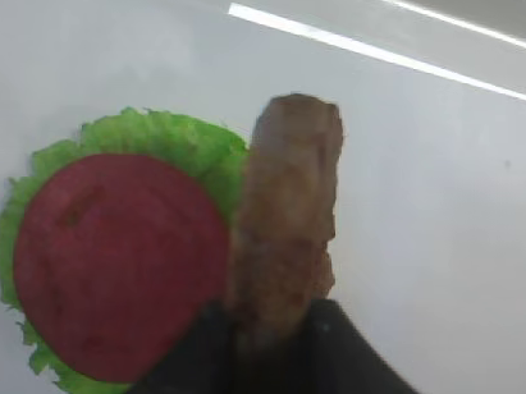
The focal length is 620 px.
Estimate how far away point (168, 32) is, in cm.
24.4
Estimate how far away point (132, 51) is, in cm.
24.5
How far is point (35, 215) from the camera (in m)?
0.221
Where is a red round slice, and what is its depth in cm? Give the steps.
Pixel: (120, 250)
Endpoints: (40, 333), (192, 181)
Size in the image = sqrt((192 - 40)^2 + (333 - 181)^2) = 215 px
Actual size ≈ 7.9 cm
Depth = focal length * actual size / size in the image = 620 * 7.9 / 215 = 22.8 cm
